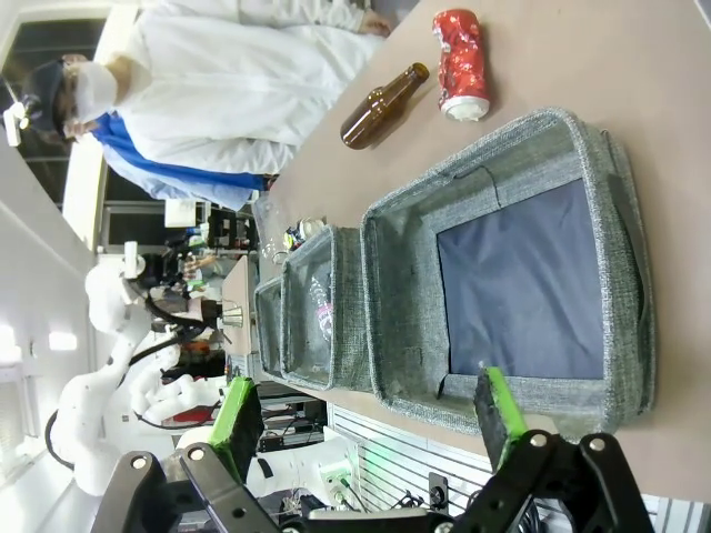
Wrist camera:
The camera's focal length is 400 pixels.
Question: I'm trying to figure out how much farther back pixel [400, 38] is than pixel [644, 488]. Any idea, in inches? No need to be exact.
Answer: 12

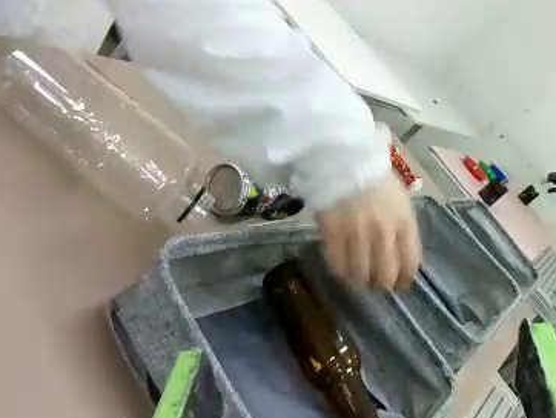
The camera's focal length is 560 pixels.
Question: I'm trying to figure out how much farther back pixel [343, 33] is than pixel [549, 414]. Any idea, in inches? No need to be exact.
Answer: 69

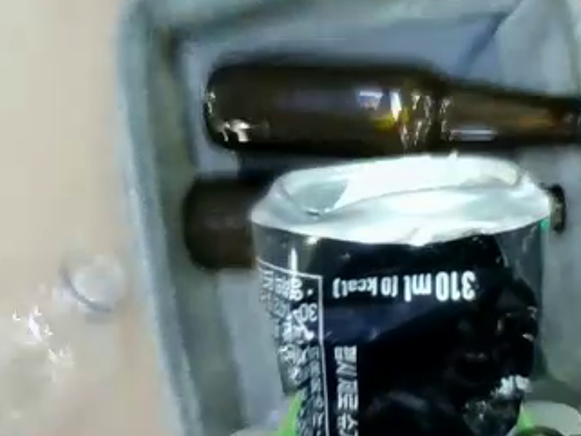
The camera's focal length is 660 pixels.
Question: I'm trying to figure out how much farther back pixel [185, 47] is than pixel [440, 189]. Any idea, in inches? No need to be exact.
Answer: 10

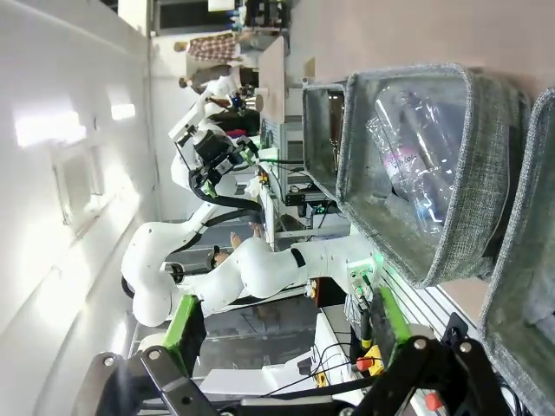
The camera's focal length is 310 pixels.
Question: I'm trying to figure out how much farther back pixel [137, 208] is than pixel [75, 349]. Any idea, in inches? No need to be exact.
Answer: 78

